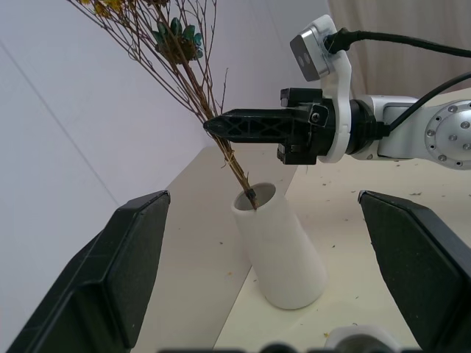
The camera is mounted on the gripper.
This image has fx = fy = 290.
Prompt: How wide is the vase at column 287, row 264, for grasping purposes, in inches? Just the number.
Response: 2.7

